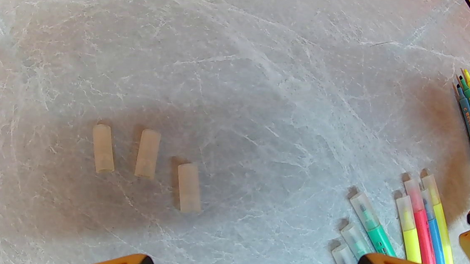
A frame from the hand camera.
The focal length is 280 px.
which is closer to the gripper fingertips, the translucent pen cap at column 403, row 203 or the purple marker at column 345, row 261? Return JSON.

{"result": "purple marker"}

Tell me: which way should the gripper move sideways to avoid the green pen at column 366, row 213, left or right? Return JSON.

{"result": "left"}

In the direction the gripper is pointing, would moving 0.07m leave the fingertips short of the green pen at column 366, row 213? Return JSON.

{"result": true}

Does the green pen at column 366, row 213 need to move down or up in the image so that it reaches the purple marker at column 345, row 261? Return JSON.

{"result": "down"}

